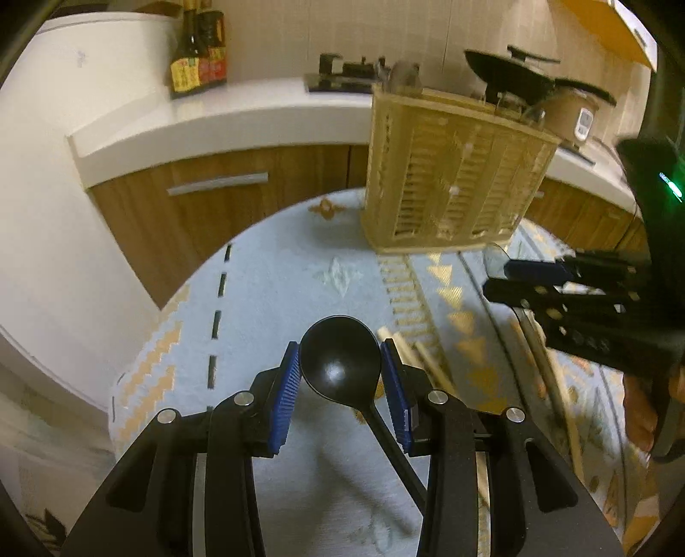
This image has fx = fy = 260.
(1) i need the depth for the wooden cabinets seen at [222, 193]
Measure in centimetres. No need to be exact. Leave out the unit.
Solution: 31
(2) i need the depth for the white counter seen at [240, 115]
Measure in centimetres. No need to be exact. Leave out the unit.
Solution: 23
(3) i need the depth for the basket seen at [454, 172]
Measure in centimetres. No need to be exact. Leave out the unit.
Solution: 18
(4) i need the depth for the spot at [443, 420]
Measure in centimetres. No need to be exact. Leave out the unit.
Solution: 6
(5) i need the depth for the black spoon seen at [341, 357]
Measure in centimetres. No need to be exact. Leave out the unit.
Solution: 11
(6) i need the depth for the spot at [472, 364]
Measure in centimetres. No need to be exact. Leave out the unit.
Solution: 18
